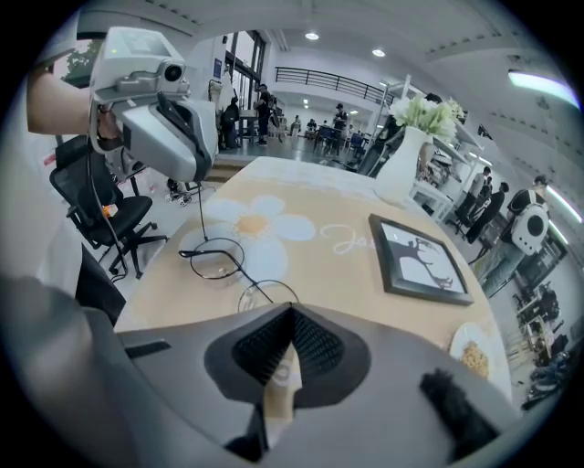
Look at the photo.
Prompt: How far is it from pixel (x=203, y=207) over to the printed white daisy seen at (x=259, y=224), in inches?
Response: About 4.3 in apart.

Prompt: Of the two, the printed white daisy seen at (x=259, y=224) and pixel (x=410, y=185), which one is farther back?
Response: I'd go with pixel (x=410, y=185).

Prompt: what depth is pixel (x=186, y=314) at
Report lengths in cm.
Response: That's 9.2 cm.

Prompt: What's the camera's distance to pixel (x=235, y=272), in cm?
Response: That's 13.2 cm.

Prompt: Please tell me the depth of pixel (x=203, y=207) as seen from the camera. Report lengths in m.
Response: About 0.203 m from the camera.

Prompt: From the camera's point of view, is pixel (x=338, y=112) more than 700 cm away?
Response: No.

